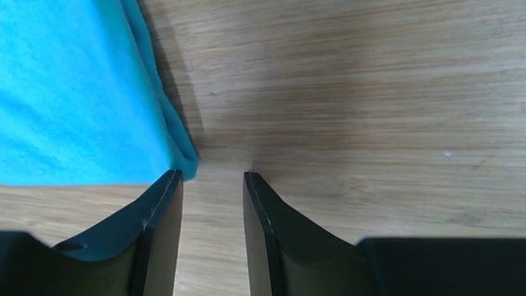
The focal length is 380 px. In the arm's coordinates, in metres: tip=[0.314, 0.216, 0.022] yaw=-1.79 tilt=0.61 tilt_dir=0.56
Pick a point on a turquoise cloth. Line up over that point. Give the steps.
Turquoise cloth: at (34, 86)
Going straight down, the gripper lands at: (220, 170)
Gap right in the image ≈ -0.079 m
Gap up in the image ≈ 0.029 m
Image right, in the arm's axes = (cos(yaw), sin(yaw)) = (cos(-1.79), sin(-1.79)) = (-0.217, -0.976)
Image up, in the arm's axes = (-sin(yaw), cos(yaw)) = (0.976, -0.217)
Move = gap right × image right + gap up × image up = -0.079 × (-0.217, -0.976) + 0.029 × (0.976, -0.217) = (0.045, 0.071) m
Target = tip + move = (0.314, 0.216) + (0.045, 0.071) = (0.359, 0.287) m
Distance to move = √(0.045² + 0.071²) = 0.084 m
Already lined up (within 0.02 m)? 0.084 ≥ 0.02, so no
